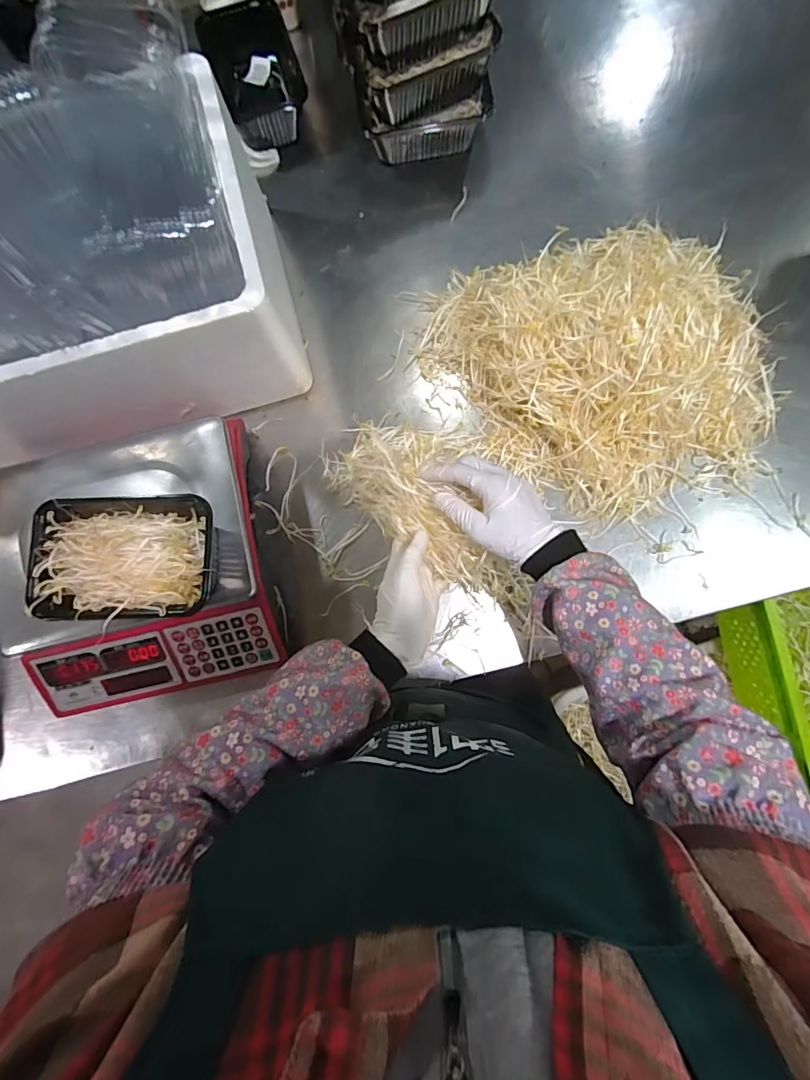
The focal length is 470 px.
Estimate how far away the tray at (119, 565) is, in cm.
48.0
